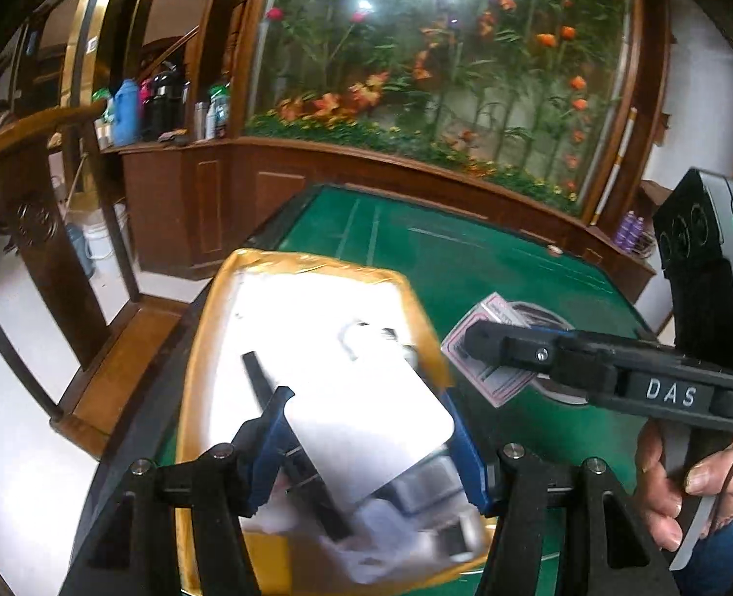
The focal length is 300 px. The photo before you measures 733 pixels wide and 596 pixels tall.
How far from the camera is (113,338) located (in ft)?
1.548

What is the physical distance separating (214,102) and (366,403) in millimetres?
1693

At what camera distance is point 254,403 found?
189 millimetres

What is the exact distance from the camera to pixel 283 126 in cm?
125.7

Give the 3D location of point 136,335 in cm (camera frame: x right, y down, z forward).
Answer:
(-49.0, 7.4, 49.9)

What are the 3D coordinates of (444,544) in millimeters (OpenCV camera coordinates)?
(46, 142, 127)

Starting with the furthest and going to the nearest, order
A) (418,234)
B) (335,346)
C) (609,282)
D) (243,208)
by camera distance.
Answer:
1. (243,208)
2. (609,282)
3. (418,234)
4. (335,346)

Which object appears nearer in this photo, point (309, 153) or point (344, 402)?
point (344, 402)

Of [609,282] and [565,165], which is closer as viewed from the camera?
[609,282]

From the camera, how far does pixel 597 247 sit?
4.041 ft

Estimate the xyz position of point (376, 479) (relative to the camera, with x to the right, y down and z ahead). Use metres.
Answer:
(0.003, 0.061, 0.089)

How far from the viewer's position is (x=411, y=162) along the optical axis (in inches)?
47.13

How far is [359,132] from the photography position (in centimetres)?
123.7

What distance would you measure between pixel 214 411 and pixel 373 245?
33.5 cm

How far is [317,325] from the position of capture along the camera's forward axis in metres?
0.262

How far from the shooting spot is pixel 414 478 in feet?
0.414

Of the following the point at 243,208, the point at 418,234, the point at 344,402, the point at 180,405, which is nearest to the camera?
the point at 344,402

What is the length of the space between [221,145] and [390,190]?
88.5cm

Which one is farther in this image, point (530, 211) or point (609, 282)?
point (530, 211)

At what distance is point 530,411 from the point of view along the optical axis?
0.243 metres

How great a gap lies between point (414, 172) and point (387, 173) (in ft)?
0.389

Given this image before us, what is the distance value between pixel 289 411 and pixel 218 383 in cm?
12.2

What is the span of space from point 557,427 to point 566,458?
0.114ft
